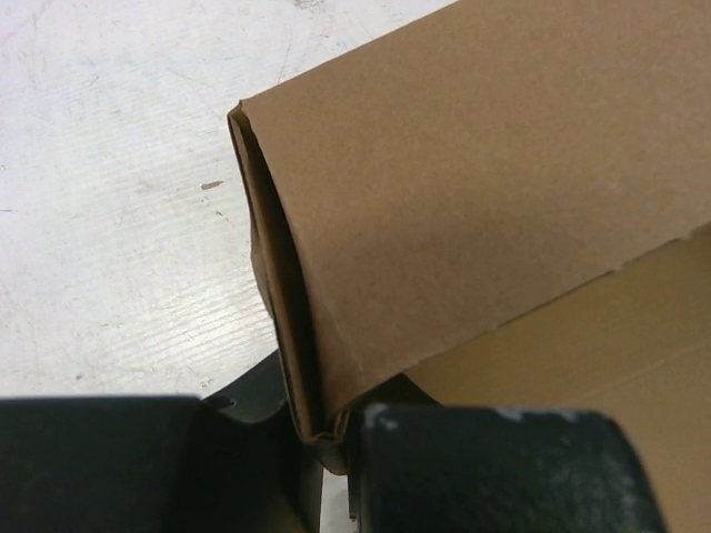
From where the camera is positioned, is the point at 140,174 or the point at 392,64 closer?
the point at 392,64

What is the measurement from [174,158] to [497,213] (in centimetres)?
21.3

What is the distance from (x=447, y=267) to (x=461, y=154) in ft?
0.088

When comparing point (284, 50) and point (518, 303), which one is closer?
point (518, 303)

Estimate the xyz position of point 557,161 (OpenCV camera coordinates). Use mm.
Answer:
(41, -22, 87)

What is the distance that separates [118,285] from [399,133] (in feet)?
0.647

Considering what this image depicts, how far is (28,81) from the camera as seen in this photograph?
246mm

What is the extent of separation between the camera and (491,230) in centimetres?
8.2

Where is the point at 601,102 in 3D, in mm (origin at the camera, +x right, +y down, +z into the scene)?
(53, -36, 93)

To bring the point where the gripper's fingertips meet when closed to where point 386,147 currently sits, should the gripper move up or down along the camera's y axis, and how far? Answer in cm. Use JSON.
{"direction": "up", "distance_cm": 4.5}

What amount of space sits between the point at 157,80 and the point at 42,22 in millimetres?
75

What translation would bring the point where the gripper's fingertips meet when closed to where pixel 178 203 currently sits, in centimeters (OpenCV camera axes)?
(-9.2, -5.5, 9.3)

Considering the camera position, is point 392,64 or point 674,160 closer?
point 674,160

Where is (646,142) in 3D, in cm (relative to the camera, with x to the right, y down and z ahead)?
(5.8, -2.6, 8.6)

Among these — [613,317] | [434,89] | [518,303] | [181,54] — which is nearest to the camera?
[518,303]

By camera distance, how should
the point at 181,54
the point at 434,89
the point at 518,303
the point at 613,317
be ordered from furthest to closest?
the point at 181,54 > the point at 613,317 > the point at 434,89 > the point at 518,303

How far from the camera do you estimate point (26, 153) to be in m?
0.241

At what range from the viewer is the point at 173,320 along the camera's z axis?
0.766ft

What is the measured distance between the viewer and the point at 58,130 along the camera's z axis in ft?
0.799

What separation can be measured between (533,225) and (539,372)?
16.0 cm

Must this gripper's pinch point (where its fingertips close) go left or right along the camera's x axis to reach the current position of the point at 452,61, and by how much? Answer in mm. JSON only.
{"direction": "right", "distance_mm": 29}

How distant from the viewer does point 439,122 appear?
0.097m

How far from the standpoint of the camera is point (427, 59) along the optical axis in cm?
10.9

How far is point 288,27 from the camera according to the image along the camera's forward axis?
10.27 inches

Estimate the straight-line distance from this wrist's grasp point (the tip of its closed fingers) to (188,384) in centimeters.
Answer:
12.2

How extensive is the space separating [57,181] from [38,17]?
101 mm

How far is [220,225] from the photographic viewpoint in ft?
0.794
